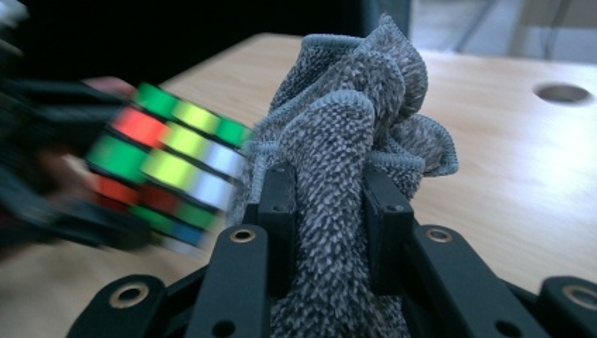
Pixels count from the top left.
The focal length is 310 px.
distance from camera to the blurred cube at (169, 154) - 6 inches
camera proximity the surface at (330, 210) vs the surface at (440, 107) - The surface at (330, 210)
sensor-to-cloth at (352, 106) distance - 4 inches
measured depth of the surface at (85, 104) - 7 inches
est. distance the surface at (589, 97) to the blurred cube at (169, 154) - 17 inches
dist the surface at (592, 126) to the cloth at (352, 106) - 13 inches
